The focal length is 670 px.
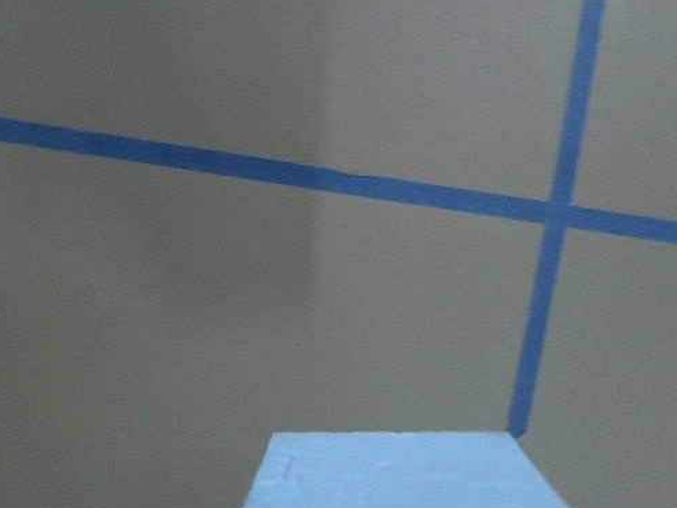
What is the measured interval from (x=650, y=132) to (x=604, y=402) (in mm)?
126

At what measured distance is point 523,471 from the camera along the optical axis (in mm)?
113

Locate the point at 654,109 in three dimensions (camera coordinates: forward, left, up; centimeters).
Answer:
(29.1, -14.3, 6.6)

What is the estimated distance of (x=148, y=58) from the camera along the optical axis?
11.78 inches

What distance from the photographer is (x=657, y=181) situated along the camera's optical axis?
0.294 m

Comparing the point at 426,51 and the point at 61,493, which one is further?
the point at 61,493

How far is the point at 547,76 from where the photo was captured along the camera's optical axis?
0.959 feet

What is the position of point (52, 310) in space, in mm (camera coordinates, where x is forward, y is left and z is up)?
(309, 125, -25)

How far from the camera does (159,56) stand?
0.299 m

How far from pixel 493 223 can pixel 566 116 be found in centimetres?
5.8

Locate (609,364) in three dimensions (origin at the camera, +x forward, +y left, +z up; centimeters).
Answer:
(30.1, -12.5, -5.1)

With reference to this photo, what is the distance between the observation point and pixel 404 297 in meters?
0.302

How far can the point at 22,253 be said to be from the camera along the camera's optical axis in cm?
30.9

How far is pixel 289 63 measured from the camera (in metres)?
0.297

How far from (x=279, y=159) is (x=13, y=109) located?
0.116 metres

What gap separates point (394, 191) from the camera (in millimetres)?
297

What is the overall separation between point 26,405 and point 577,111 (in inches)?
10.95

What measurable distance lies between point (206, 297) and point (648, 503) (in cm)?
22.7

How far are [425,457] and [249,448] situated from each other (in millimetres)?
205
